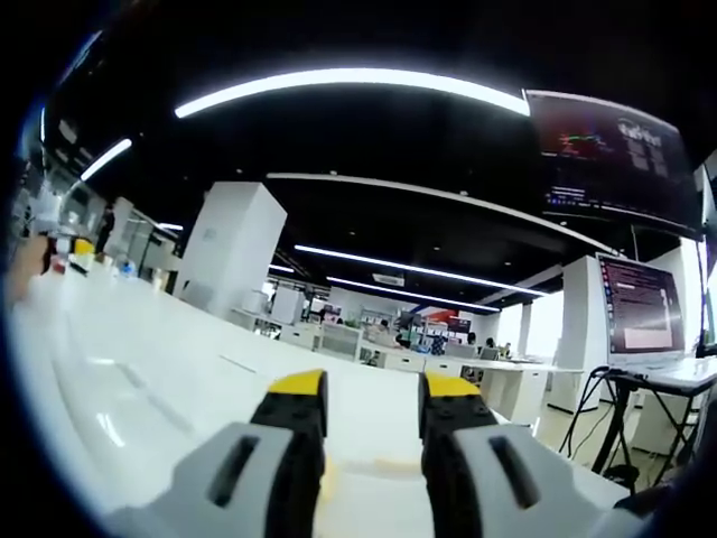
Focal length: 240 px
- How far does the camera sit from the black ceiling at (370, 157)?
A: 5.22 m
B: 2.65 m
- B
- How far is the black ceiling at (370, 157) located from the spot at (390, 262)?
A: 1.72 m
B: 2.60 m
- B
- Give the 3D distance separating the spot at (520, 414) and the spot at (271, 221).
A: 4.43 m
B: 17.46 m
C: 34.66 m
D: 8.80 m
- A
- Give the depth of the spot at (520, 414) relative to the camera.
A: 1.13 m
B: 1.94 m
- B
- Camera-to-spot at (271, 221) range?
A: 5.32 m
B: 3.53 m
- B
- please estimate depth for the spot at (466, 132)
A: 1.21 m
B: 1.98 m
- B
- the depth at the spot at (206, 385)?
A: 0.29 m
B: 0.59 m
- A
- I'd like the distance from the camera to the spot at (390, 262).
A: 4.92 m
B: 20.67 m
C: 10.08 m
D: 42.37 m
- A
